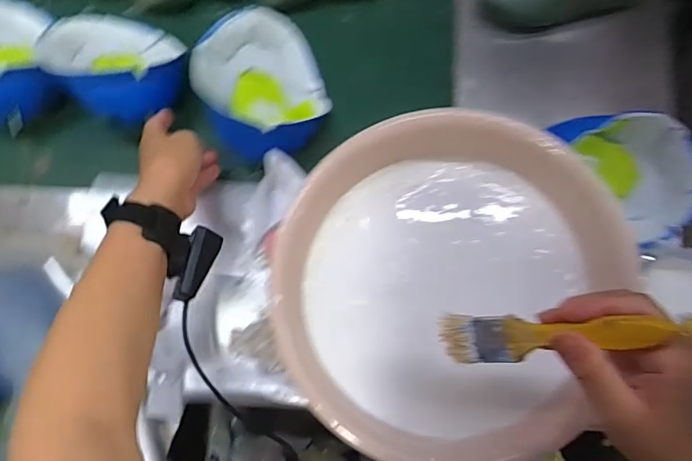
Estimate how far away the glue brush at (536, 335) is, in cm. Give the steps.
Edge pixels: (439, 335), (679, 335)
Physical size across the line of sight: about 16.1 cm
Size in the image = 679 - 439 = 240 px
Focal length: about 470 px
Distance from the camera = focal length * physical size / size in the image = 470 * 16.1 / 240 = 31.5 cm
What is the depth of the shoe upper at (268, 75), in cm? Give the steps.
Edge pixels: (225, 16), (293, 155)
Physical size across the line of sight: about 17.7 cm
Size in the image = sqrt((293 - 225)^2 + (155 - 16)^2) = 155 px
Distance from the camera = focal length * physical size / size in the image = 470 * 17.7 / 155 = 53.7 cm
